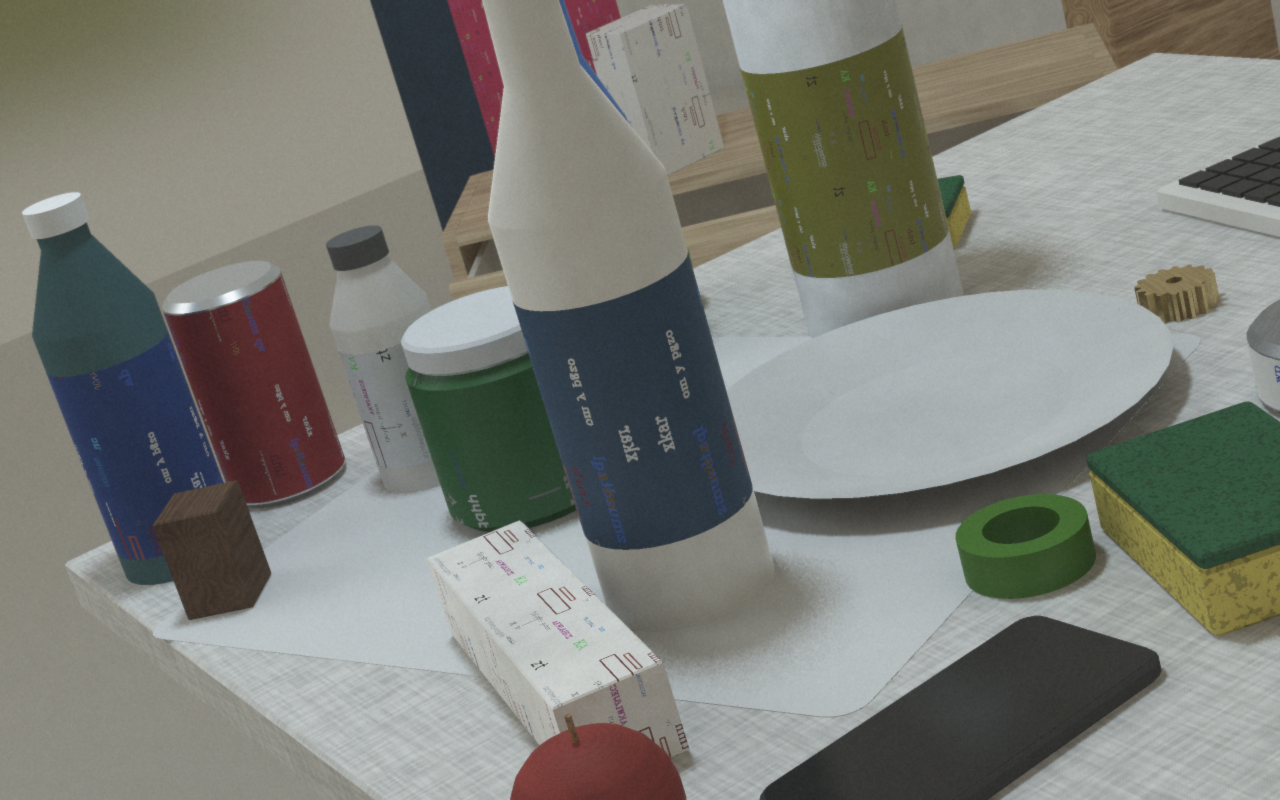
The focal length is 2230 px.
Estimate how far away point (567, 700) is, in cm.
83.0
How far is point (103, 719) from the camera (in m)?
3.280
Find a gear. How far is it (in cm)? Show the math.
Location: (1178, 292)
Endpoints: (1137, 303), (1216, 285)
Apparent size = √((1216 − 1137)² + (303 − 285)²) = 81 px
Actual size ≈ 4.0 cm
Distance = focal length × actual size / apparent size = 2230 × 4.0 / 81 = 110.1 cm
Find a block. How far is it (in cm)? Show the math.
Location: (212, 550)
Endpoints: (190, 490), (234, 610)
Apparent size = √((234 − 190)² + (610 − 490)²) = 128 px
Actual size ≈ 6.3 cm
Distance = focal length × actual size / apparent size = 2230 × 6.3 / 128 = 109.8 cm
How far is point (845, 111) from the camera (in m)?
1.151
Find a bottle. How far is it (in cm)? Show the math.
Location: (378, 353)
Endpoints: (375, 225), (389, 490)
Apparent size = √((389 − 375)² + (490 − 225)²) = 265 px
Actual size ≈ 14.3 cm
Distance = focal length × actual size / apparent size = 2230 × 14.3 / 265 = 120.3 cm
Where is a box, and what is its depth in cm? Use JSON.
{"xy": [551, 640], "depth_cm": 87.9}
